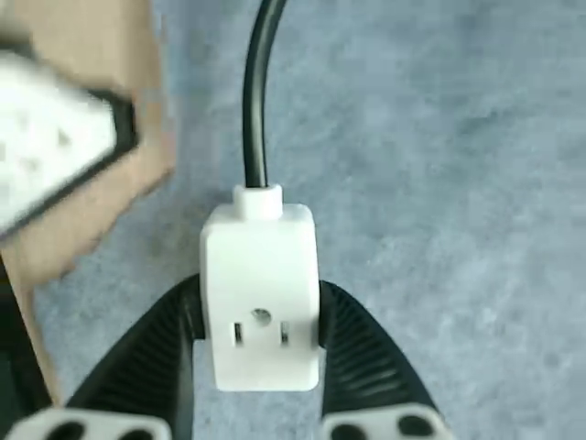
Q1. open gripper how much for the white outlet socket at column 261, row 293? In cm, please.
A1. 3.2 cm

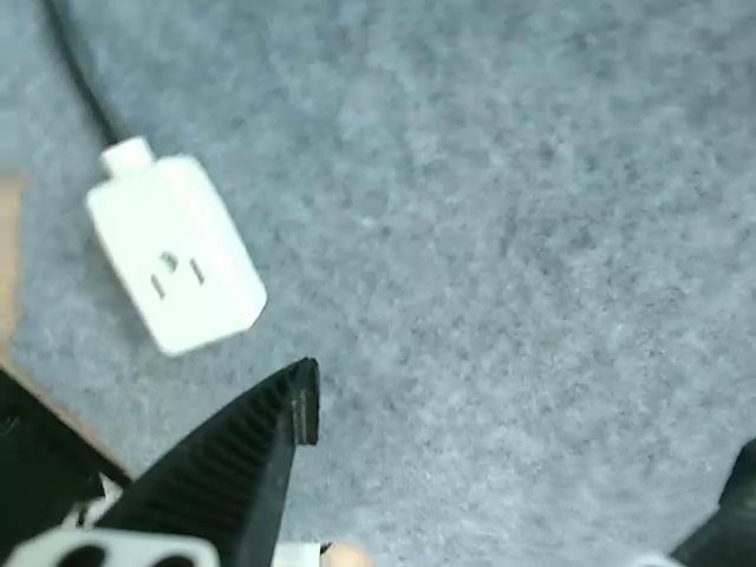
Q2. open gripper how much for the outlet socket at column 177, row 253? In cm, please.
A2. 3.4 cm

